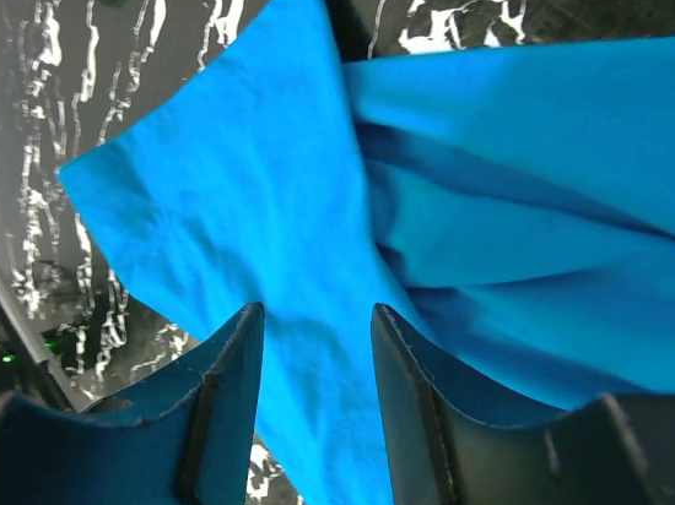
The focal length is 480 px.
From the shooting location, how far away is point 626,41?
126 millimetres

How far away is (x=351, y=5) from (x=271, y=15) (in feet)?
0.115

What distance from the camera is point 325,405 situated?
216 millimetres

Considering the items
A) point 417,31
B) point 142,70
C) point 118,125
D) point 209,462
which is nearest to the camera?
point 209,462

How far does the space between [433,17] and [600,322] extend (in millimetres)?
110

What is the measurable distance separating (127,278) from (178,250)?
5.0 cm

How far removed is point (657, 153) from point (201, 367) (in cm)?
12.4

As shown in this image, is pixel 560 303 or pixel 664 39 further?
pixel 560 303

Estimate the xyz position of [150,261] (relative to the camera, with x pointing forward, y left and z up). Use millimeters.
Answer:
(263, 104, -5)

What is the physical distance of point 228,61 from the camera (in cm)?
21.1

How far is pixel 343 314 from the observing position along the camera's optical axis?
19.7 cm

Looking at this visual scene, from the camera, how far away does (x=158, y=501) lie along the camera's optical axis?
61 mm

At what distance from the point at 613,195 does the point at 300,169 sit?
0.347 feet

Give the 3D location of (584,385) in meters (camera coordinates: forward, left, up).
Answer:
(0.150, -0.076, -0.041)

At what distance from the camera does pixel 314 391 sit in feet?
0.710

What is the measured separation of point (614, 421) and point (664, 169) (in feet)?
0.383

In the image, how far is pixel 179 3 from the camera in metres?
0.234

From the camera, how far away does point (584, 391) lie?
5.91 inches

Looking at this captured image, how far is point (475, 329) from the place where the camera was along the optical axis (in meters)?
0.168

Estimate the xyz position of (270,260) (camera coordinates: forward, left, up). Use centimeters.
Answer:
(20.8, 2.9, -0.3)

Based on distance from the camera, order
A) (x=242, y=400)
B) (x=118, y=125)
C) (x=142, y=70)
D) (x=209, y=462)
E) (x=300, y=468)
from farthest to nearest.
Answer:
(x=118, y=125) → (x=142, y=70) → (x=300, y=468) → (x=242, y=400) → (x=209, y=462)

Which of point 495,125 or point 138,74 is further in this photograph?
point 138,74
